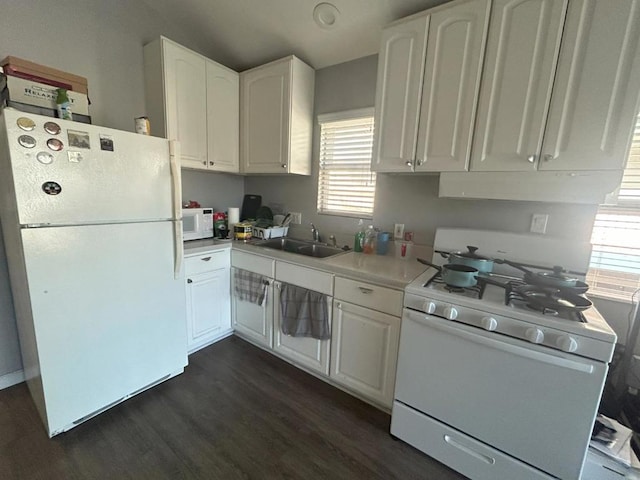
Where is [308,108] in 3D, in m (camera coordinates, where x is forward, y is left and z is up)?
(2.45, 0.10, 1.17)

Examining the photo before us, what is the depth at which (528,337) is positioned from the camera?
3.73 ft

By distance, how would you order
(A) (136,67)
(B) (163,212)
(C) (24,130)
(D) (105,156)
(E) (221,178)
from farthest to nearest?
(E) (221,178) > (A) (136,67) > (B) (163,212) > (D) (105,156) > (C) (24,130)

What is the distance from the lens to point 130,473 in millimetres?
1353

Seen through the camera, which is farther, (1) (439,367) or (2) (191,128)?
(2) (191,128)

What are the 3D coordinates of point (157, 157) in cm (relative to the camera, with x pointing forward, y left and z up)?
(170, 100, 51)

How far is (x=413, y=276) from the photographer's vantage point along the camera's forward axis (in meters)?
1.66

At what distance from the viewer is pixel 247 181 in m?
3.09

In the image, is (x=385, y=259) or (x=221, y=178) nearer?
(x=385, y=259)

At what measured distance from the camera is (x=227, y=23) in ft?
7.50

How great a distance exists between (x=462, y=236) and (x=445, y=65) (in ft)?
3.33

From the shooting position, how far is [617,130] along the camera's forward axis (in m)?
1.22

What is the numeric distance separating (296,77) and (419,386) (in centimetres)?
240

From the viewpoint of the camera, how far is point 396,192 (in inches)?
86.6

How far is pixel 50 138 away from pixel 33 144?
7cm

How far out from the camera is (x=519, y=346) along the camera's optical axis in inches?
45.8

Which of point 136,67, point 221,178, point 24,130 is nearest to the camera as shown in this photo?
point 24,130

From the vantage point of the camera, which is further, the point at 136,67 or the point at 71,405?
the point at 136,67

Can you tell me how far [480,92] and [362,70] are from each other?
107cm

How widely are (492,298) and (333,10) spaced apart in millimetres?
2100

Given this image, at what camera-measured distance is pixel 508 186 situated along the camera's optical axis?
1485 mm

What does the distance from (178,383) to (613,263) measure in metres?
2.88

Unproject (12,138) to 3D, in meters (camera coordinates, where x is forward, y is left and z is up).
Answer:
(1.20, 1.34, 0.44)
